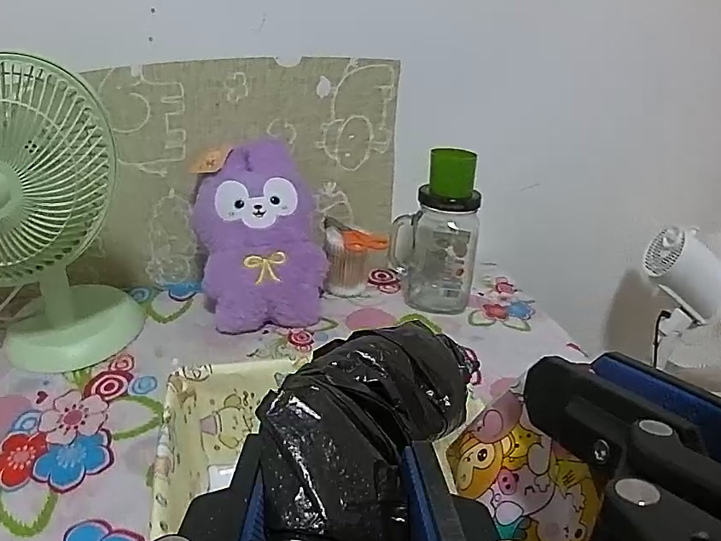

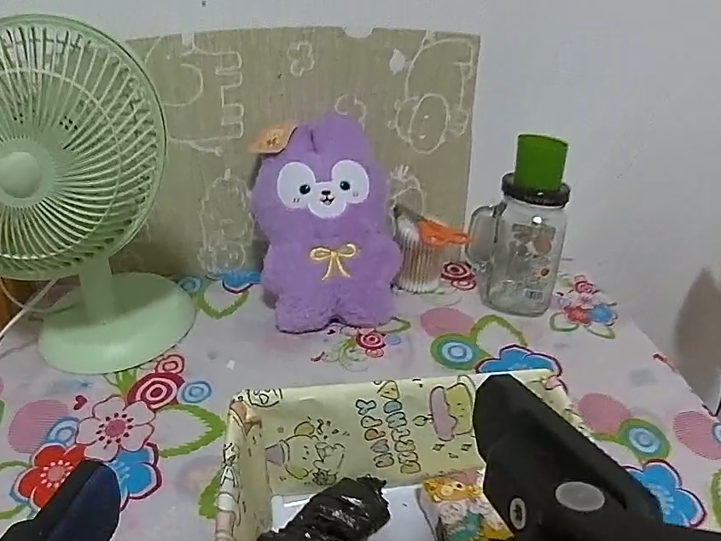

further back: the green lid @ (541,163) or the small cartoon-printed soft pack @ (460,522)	The green lid.
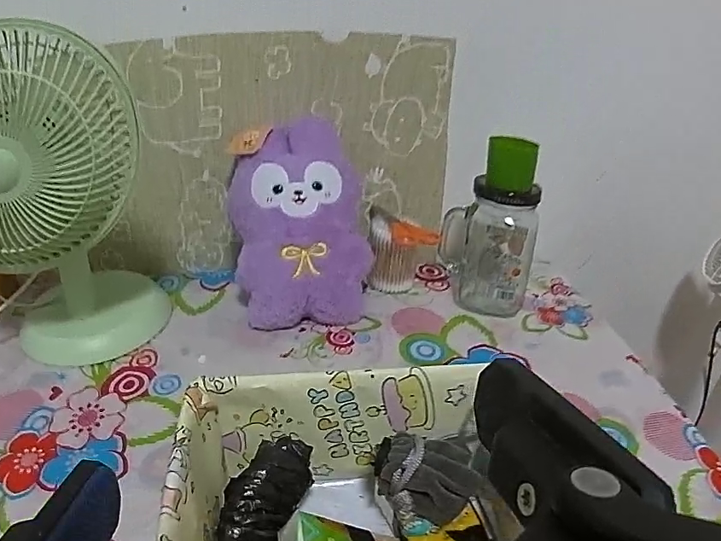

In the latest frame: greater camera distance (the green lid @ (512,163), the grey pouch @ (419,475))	The green lid.
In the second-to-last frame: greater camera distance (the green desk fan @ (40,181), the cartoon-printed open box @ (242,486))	The green desk fan.
